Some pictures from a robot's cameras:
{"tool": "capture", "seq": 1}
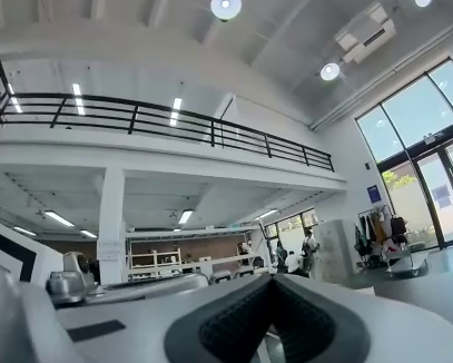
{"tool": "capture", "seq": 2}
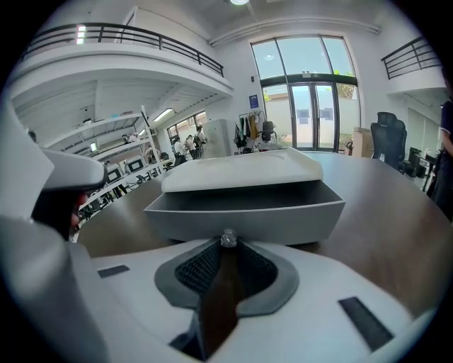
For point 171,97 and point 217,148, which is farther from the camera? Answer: point 217,148
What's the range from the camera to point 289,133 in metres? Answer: 3.54
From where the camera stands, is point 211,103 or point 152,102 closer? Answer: point 152,102
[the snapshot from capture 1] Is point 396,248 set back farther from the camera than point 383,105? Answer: nope
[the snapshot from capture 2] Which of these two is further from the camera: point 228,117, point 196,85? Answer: point 228,117
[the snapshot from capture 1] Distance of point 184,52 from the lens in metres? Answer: 4.03
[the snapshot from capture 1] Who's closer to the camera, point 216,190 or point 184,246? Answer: point 216,190
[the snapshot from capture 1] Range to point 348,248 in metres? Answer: 3.96
